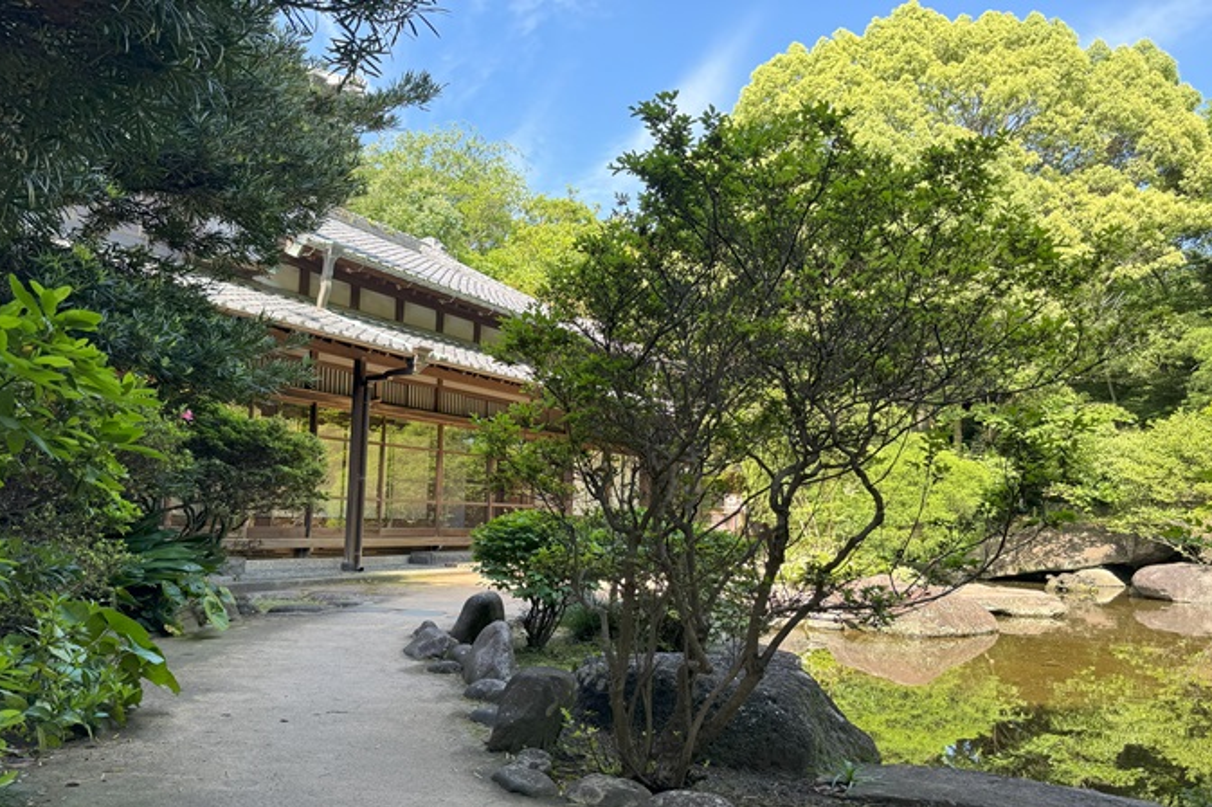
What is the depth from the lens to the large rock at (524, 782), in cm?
377.0
